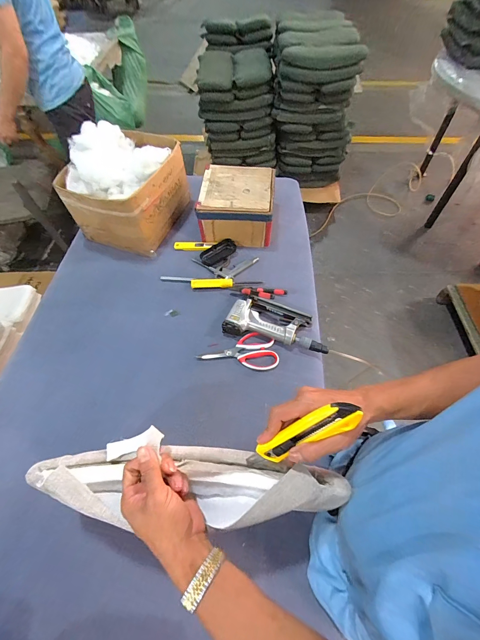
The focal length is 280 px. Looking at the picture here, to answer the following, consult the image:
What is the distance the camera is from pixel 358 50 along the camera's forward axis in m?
1.43

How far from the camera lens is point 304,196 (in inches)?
79.29

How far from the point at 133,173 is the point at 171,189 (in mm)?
121

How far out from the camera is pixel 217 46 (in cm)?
169.6

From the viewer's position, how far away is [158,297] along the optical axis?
796mm

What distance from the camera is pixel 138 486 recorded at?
34.0 centimetres

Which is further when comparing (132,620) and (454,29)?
(454,29)

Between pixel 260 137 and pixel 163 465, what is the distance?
201.9 centimetres

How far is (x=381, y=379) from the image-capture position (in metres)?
1.43

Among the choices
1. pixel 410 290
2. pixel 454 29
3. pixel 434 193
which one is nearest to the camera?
pixel 454 29

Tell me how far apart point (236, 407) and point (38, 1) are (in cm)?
169.0

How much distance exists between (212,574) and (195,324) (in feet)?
1.74

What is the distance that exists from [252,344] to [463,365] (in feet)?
1.38

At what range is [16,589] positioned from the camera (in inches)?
18.57

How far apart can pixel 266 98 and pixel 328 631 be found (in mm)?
2190

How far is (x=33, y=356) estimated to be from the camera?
0.81m

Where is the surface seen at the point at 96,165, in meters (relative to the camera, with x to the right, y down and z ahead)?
(-0.381, -0.411, 0.756)

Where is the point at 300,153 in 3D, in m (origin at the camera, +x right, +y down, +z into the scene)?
(0.407, -1.117, 1.906)

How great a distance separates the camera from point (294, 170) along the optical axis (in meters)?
2.01

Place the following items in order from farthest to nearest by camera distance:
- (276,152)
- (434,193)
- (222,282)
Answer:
(434,193)
(276,152)
(222,282)

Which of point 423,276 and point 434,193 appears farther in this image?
point 434,193

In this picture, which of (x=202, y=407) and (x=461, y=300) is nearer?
(x=202, y=407)

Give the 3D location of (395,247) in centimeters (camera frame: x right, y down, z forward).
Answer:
(99.7, -46.4, 182.5)
